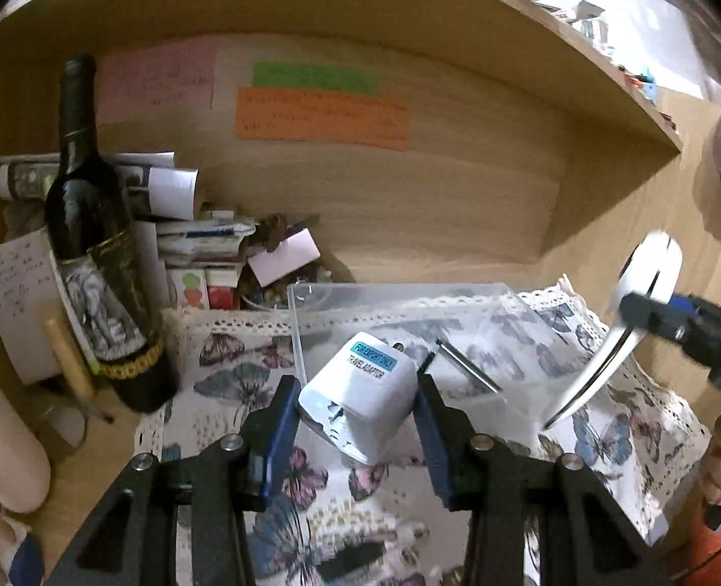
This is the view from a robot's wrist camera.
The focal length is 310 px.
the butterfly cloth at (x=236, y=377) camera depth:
26.5 centimeters
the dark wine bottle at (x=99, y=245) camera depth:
14.8 centimeters
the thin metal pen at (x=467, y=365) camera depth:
31.8 centimeters
